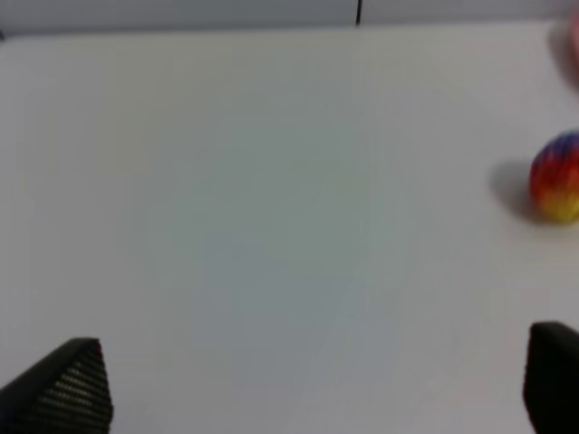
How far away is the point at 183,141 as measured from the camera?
461 millimetres

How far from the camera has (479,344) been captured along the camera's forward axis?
0.320 meters

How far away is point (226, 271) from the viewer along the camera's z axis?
0.361 metres

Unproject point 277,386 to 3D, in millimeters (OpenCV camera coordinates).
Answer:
(-6, 95, 304)

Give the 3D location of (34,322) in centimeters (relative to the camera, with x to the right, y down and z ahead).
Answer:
(-15.5, 6.6, 34.0)

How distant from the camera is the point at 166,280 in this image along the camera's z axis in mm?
358

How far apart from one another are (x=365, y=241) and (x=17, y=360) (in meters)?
0.226

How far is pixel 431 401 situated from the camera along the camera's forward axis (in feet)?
0.974

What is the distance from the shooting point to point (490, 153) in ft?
1.431

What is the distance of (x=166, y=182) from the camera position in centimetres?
42.5

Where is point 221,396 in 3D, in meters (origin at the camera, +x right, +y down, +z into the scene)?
(-0.037, 0.099, 0.301)

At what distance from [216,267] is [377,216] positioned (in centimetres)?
11.9

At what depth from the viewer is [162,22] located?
58.2cm

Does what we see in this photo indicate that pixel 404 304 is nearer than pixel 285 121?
Yes

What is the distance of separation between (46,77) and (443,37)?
39.4 cm

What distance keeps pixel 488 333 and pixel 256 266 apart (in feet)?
0.485

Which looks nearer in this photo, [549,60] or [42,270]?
[42,270]

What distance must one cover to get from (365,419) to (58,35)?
48.9cm

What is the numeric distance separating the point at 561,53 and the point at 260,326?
420 mm

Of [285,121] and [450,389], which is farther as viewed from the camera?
[285,121]

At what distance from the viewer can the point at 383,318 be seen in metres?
0.332
